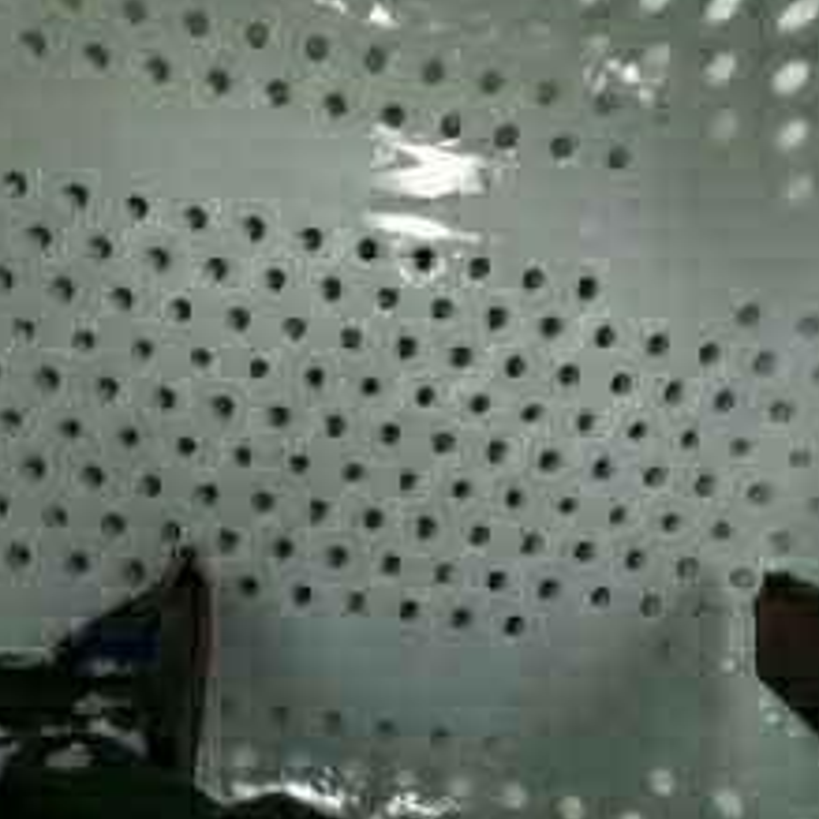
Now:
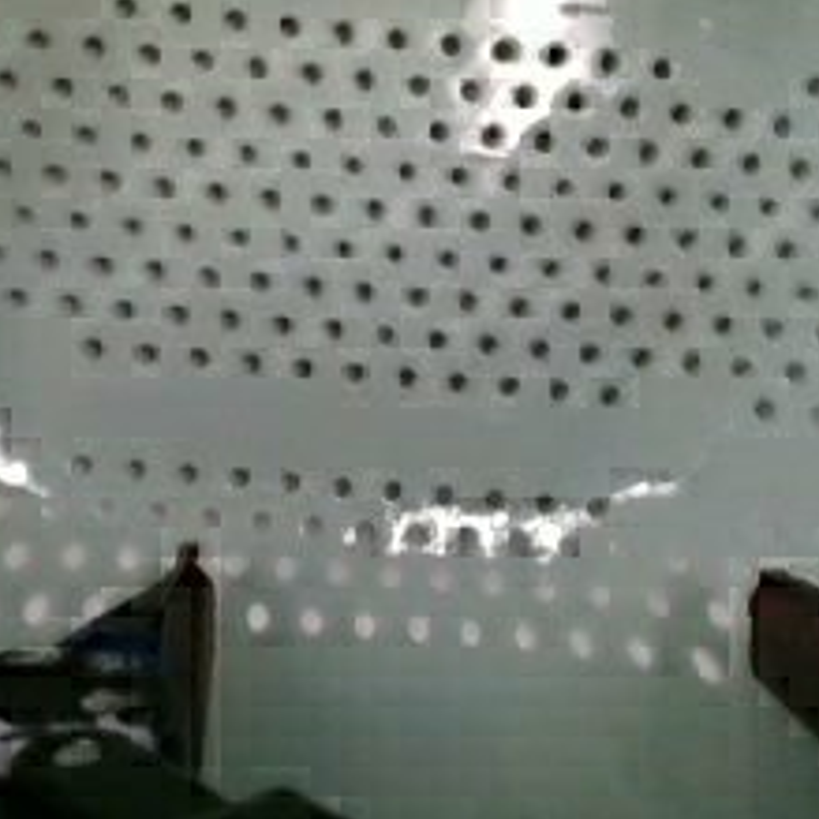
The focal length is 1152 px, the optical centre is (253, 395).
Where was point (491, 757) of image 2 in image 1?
out of view
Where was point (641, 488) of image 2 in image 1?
out of view
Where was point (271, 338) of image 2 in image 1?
out of view
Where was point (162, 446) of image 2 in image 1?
out of view
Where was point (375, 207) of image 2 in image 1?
out of view
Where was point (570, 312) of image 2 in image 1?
out of view
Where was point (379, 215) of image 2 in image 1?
out of view
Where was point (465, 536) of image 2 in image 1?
out of view
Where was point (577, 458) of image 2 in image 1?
out of view
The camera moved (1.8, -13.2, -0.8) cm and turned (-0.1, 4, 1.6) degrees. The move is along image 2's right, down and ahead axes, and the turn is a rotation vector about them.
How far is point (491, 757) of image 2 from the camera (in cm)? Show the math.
In image 1: out of view, so can't triangulate
Estimated depth ~ 18.9 cm
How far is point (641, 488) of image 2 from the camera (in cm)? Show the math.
In image 1: out of view, so can't triangulate
Estimated depth ~ 18.8 cm
